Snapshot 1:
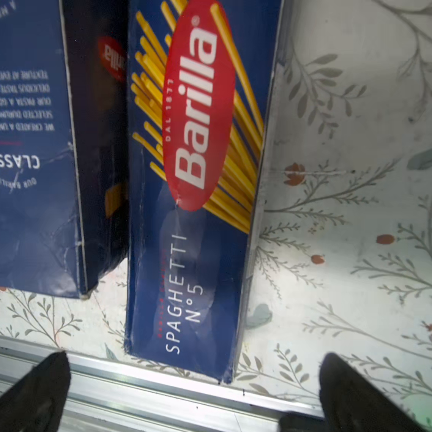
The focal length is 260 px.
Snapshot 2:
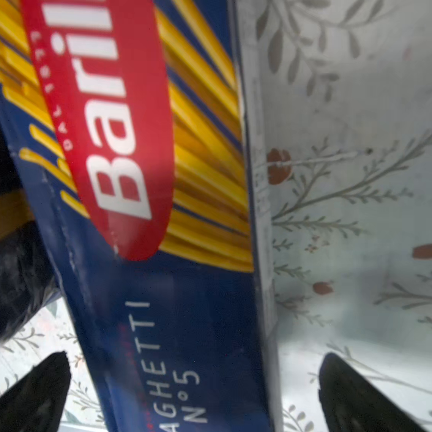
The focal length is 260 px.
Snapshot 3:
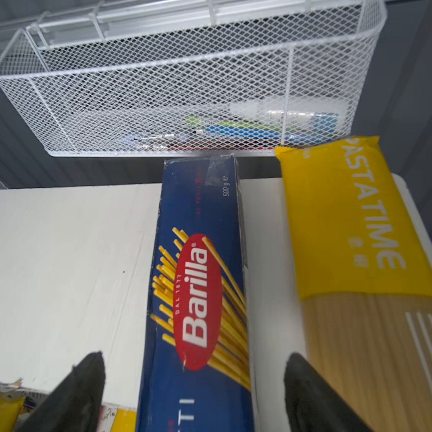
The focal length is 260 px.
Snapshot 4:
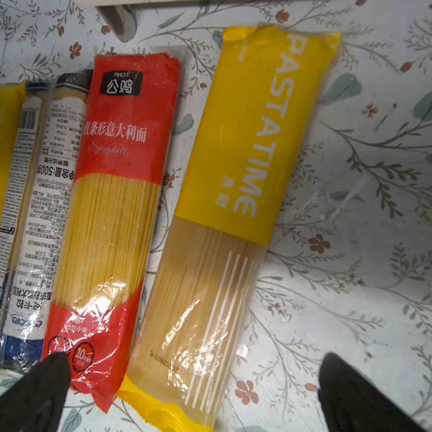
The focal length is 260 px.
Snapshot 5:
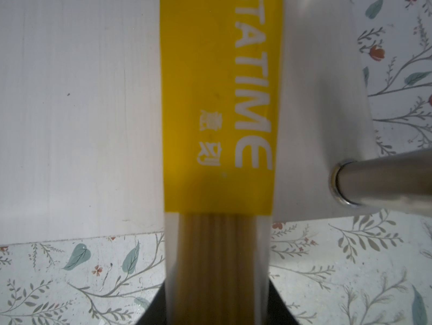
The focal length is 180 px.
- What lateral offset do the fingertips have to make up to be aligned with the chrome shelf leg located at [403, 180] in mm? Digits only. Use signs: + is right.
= +83
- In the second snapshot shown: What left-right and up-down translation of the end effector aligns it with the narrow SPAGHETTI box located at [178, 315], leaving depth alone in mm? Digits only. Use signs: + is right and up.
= (-4, +31)
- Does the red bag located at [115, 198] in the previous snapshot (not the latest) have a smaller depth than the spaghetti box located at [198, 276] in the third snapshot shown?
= No
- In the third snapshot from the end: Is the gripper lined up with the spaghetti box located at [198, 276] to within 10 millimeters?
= No
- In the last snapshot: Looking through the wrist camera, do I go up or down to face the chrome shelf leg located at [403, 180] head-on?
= up
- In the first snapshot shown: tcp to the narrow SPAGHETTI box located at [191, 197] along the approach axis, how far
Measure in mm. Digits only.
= 53
